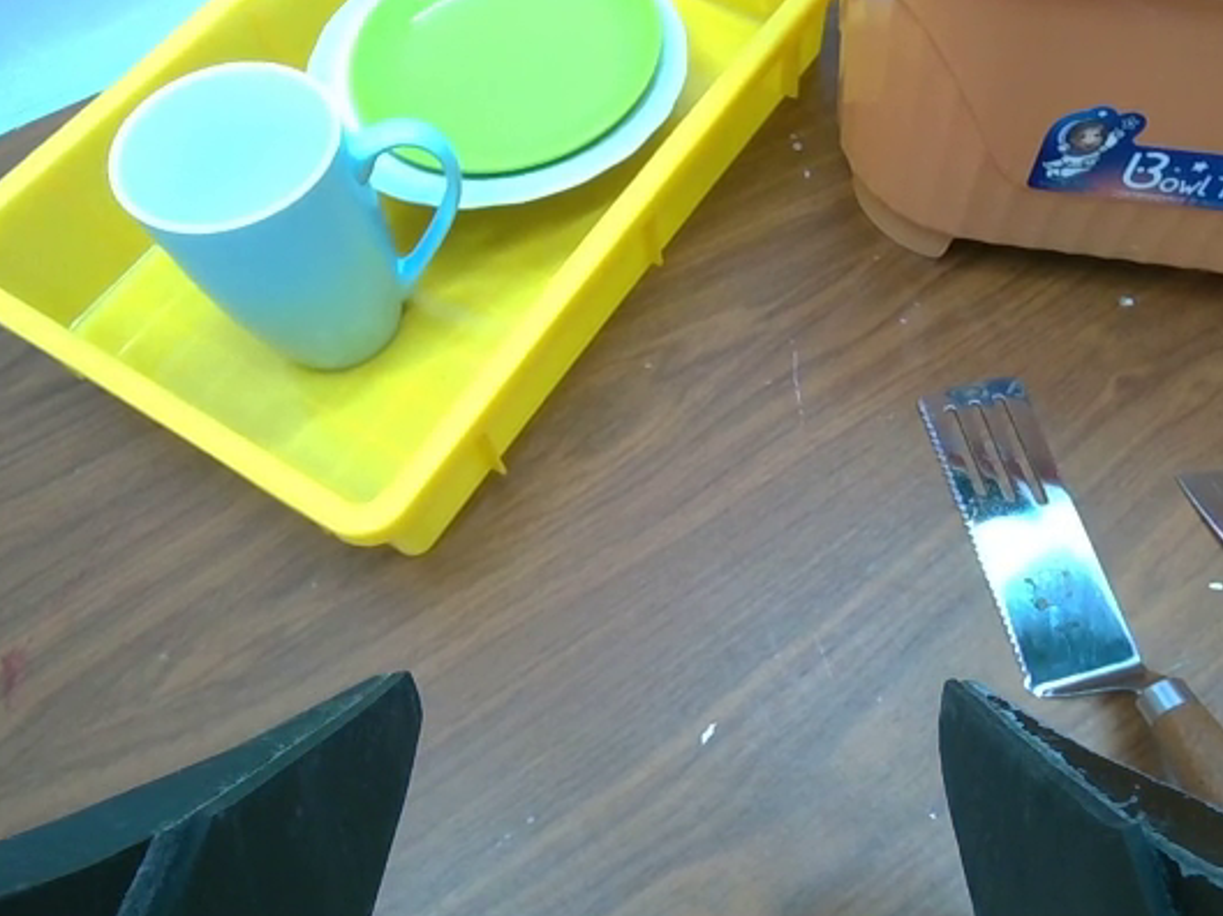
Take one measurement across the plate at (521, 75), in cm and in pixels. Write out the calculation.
Actual size ≈ 14.1 cm
Opposite edges: (350, 82), (648, 82)
Size in pixels = 648 - 350 = 298 px
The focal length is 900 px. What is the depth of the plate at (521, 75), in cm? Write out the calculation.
Depth = focal length × actual size / size in pixels = 900 × 14.1 / 298 = 42.6 cm
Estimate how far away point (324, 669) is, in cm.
35.8
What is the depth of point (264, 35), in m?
0.430
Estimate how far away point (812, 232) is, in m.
0.433
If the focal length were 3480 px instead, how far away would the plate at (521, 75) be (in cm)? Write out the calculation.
Depth = focal length × actual size / size in pixels = 3480 × 14.1 / 298 = 164.7 cm
